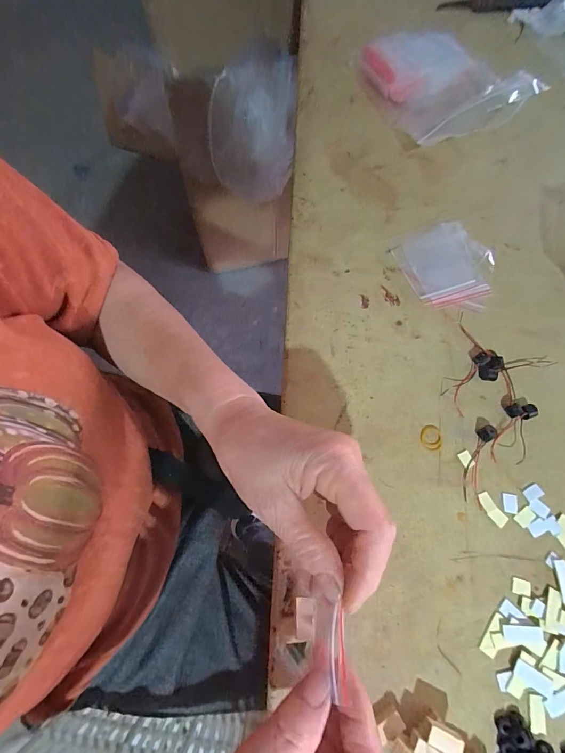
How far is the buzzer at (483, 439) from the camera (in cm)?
30.0
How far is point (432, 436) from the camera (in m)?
0.305
